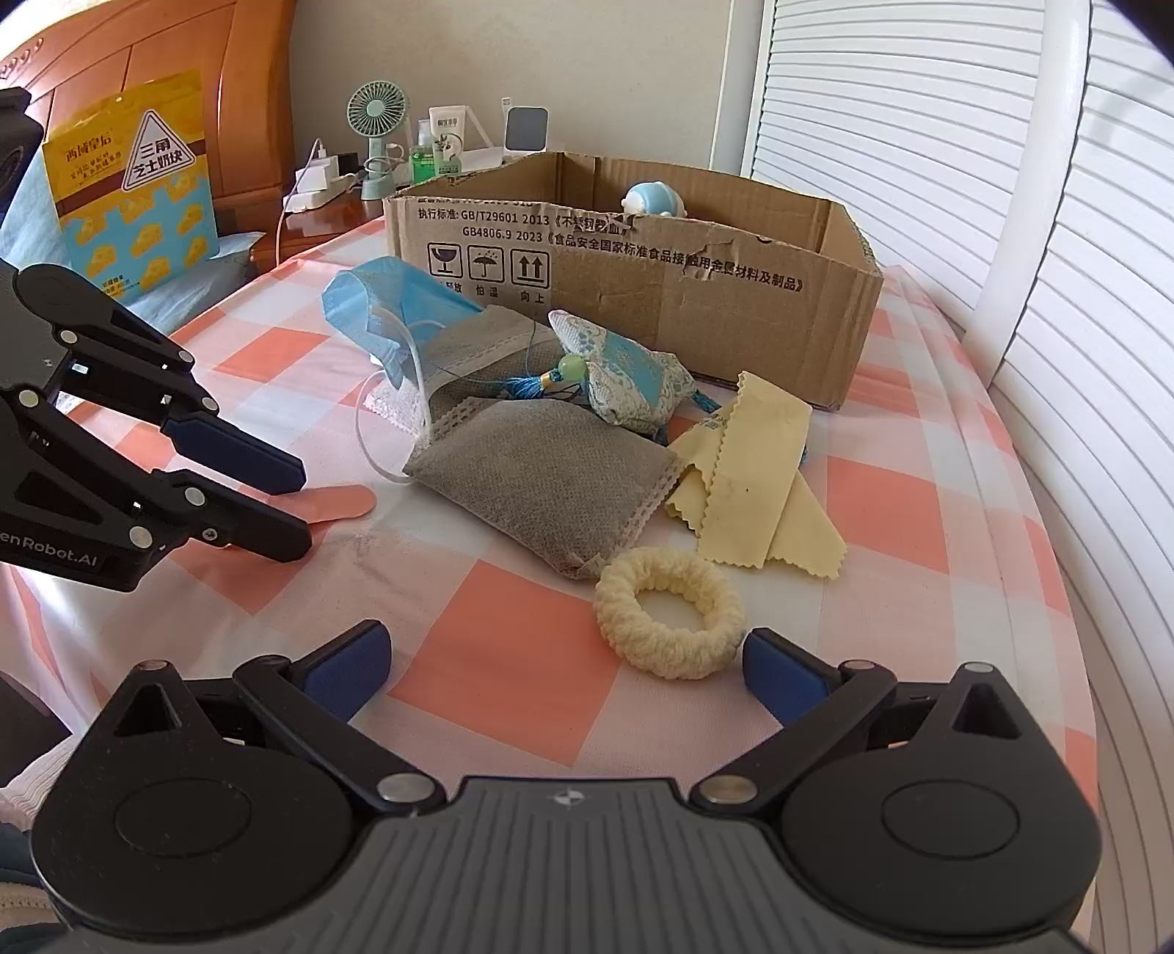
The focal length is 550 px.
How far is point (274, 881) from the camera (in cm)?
3.7
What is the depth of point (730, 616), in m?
0.151
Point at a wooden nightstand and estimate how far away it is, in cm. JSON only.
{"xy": [303, 230], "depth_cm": 65.6}
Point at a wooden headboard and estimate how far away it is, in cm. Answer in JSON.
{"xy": [246, 157], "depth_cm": 66.7}
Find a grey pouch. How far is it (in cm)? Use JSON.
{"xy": [572, 485], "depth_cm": 18.3}
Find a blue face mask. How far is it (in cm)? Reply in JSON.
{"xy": [385, 296], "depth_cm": 19.7}
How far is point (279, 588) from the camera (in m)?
0.163
